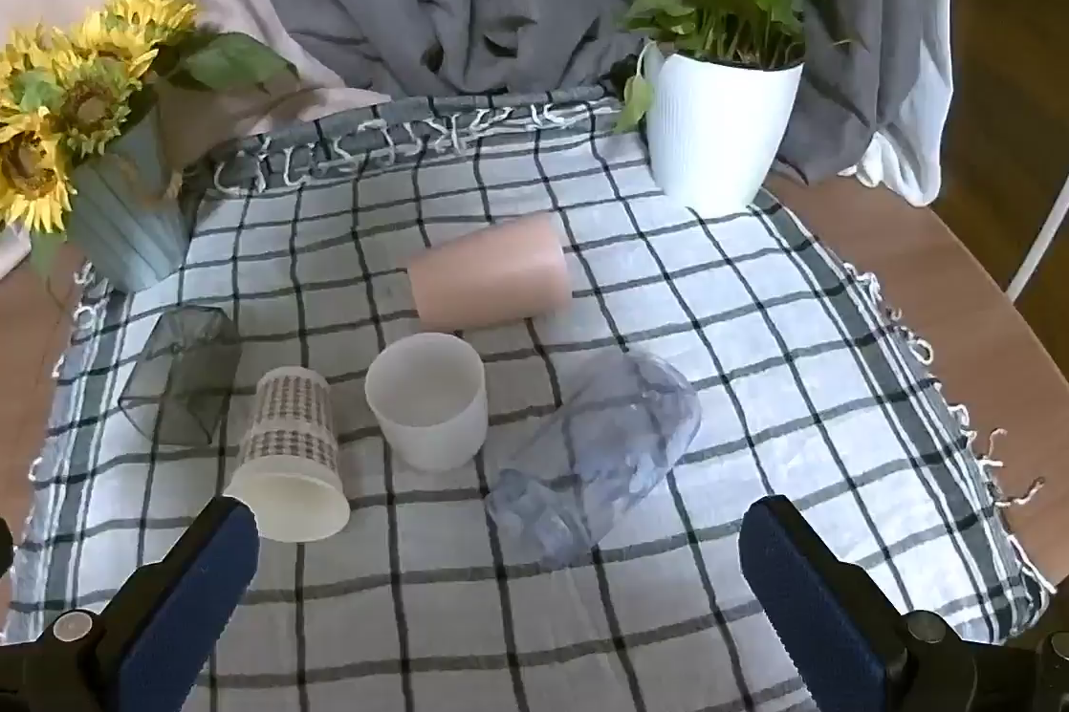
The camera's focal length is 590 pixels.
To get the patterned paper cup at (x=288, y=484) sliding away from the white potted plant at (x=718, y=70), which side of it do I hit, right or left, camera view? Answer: Right.
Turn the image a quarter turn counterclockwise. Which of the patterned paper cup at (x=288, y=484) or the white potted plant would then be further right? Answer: The patterned paper cup.
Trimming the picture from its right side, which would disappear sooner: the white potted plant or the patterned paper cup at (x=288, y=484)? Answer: The white potted plant.
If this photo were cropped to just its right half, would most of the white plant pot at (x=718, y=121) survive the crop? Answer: Yes.
